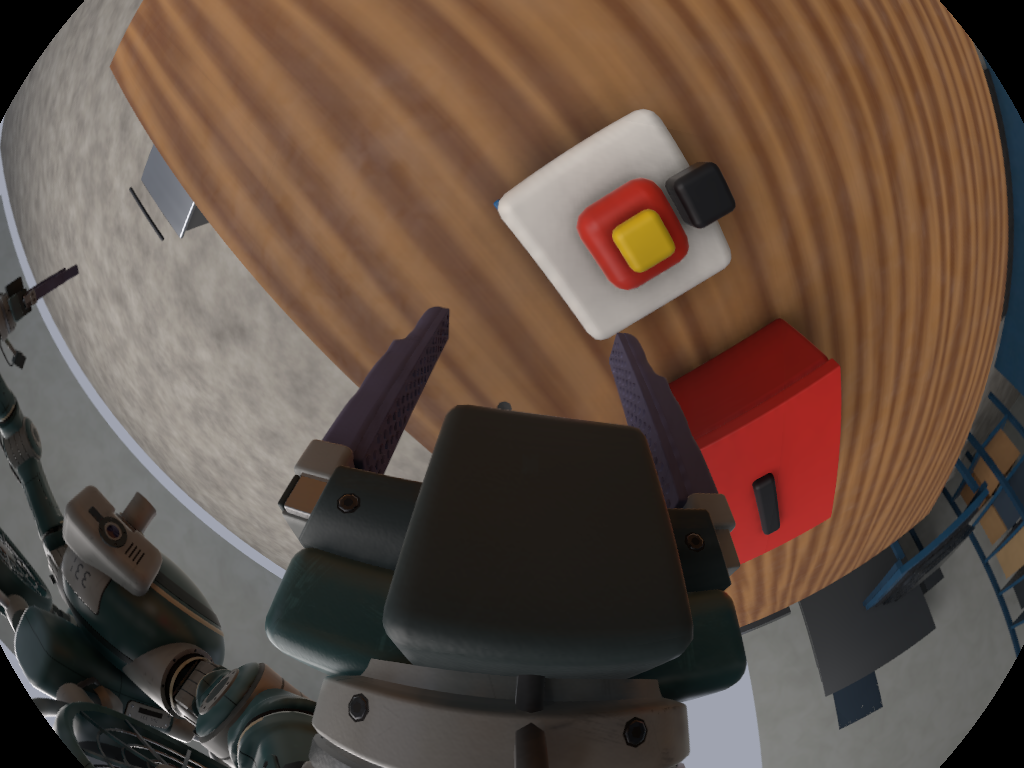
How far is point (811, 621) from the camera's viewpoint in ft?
7.23

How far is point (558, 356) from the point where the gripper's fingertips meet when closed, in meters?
0.16

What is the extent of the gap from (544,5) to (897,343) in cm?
58.1

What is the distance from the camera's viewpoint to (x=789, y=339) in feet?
0.81

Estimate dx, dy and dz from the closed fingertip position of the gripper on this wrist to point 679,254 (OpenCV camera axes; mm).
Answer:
(91, -53, 15)

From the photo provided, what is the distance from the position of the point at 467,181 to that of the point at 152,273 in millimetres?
2199

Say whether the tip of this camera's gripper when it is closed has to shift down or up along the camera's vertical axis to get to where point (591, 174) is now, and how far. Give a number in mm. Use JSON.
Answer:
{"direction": "up", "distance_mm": 105}

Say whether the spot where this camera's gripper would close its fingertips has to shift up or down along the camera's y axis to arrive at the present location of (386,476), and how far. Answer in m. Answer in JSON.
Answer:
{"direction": "down", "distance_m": 0.043}

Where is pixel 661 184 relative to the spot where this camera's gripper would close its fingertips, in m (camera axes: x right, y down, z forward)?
(0.086, -0.103, 0.015)

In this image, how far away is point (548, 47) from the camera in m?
0.17

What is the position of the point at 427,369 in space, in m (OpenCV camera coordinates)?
(-0.034, -0.006, 0.135)

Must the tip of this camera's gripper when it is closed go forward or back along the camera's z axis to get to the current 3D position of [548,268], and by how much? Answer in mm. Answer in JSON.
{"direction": "forward", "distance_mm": 56}

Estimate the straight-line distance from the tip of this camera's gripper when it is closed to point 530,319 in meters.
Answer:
0.14

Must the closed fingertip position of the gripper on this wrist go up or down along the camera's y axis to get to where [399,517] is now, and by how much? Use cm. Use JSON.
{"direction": "down", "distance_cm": 4.8}

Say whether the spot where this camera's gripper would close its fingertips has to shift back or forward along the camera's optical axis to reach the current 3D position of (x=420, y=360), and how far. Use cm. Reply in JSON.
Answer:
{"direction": "back", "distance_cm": 4.3}

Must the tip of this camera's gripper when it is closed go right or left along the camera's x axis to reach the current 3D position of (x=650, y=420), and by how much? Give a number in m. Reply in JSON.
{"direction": "right", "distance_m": 0.036}

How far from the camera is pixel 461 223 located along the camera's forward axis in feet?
0.86

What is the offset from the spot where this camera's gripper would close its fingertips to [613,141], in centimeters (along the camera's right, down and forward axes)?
(5.3, -12.4, 0.3)

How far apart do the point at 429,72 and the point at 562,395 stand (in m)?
0.33

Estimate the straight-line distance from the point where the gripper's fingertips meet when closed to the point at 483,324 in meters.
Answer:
0.15
